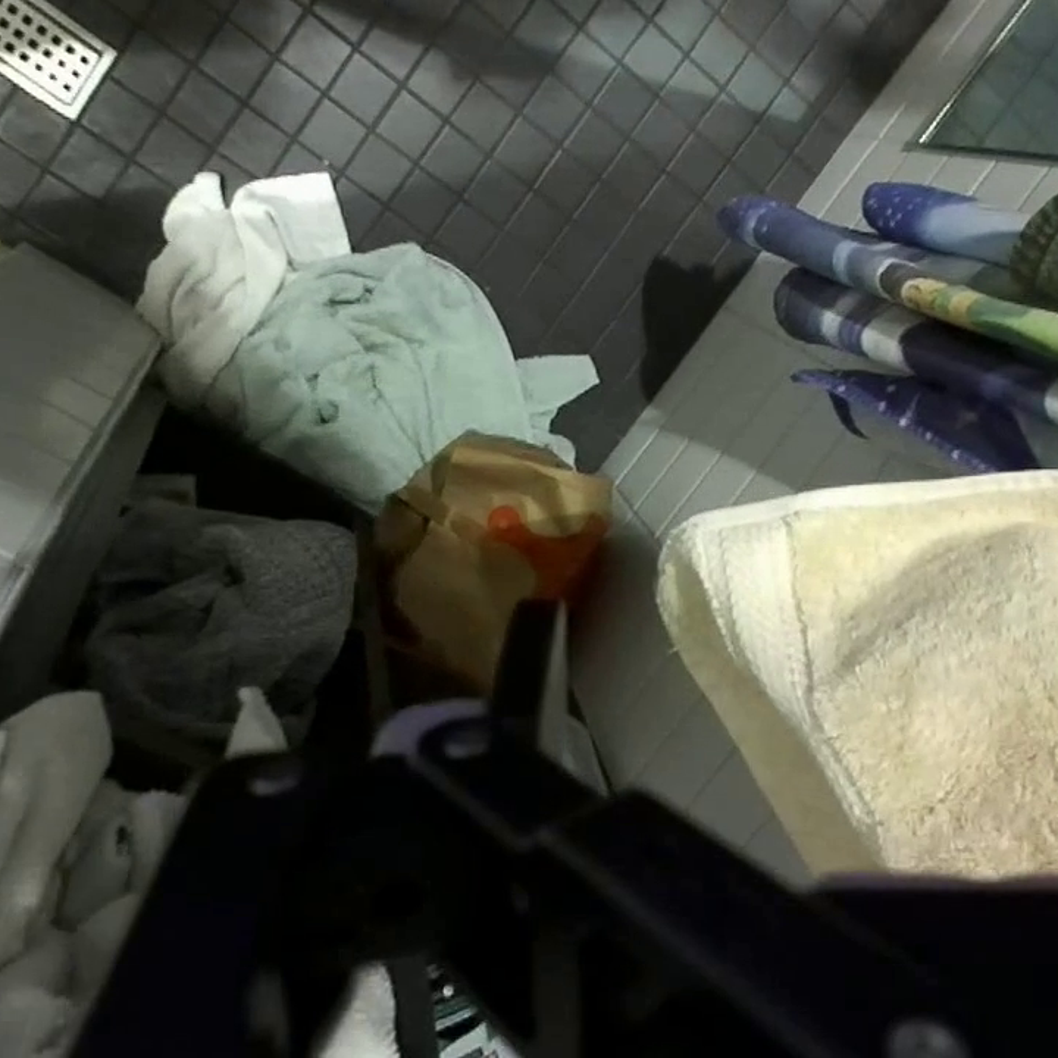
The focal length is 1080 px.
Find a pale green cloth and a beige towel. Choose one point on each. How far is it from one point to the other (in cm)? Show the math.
Pale green cloth: at (372, 369), depth ≈ 104.0 cm
Beige towel: at (908, 619), depth ≈ 33.8 cm
Difference in the image plane ≈ 39.9 cm
Depth difference = 104.0 − 33.8 = 70.2 cm
Distance = √(difference in the image plane² + depth difference²) = √(39.9² + 70.2²) = 80.7 cm
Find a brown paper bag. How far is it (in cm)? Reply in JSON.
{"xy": [497, 519], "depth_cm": 89.8}
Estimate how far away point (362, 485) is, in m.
1.035
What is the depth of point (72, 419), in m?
0.698
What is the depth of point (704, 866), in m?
0.089
